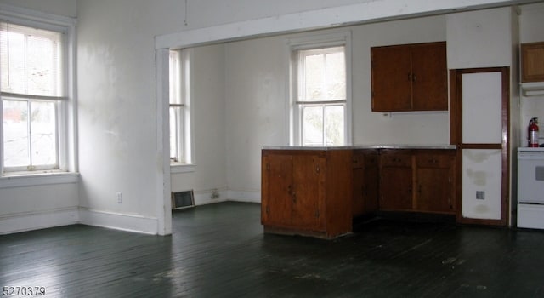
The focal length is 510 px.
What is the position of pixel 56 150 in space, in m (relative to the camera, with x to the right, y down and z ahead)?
(-2.90, 0.02, 6.82)

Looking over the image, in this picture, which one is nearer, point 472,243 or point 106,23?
point 472,243

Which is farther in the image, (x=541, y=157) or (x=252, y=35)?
(x=541, y=157)

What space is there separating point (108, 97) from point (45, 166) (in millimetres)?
1291

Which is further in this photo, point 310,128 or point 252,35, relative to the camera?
point 310,128

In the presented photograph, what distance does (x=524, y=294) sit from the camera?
3.57 metres

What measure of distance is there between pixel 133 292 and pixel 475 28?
517 cm

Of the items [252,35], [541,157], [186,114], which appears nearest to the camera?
[252,35]

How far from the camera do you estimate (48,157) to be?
6738 millimetres

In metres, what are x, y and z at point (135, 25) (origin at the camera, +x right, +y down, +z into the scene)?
(-1.68, -1.51, 6.22)

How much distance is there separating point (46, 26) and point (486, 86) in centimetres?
572

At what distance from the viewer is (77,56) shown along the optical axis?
6.82 meters

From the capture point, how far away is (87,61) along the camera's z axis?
22.0ft

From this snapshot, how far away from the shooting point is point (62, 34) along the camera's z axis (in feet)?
22.4

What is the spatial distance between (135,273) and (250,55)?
555 cm

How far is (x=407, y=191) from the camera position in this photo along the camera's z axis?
6.94 metres

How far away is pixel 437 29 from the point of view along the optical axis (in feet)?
23.7

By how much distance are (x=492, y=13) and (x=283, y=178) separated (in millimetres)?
3350

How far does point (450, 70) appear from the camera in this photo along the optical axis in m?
6.54

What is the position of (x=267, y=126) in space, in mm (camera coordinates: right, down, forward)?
(-81, -391, 8781)

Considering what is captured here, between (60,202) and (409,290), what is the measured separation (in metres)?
4.83

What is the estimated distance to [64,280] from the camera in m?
4.00

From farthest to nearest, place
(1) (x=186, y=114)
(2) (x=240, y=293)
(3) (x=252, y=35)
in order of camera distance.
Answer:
(1) (x=186, y=114)
(3) (x=252, y=35)
(2) (x=240, y=293)
